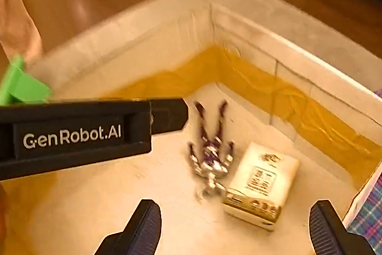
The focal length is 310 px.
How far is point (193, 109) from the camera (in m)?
0.371
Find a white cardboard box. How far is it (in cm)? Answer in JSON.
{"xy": [315, 77], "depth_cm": 25.4}
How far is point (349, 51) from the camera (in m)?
0.447
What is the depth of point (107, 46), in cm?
45.7
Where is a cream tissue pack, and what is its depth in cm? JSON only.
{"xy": [261, 186], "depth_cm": 28.2}
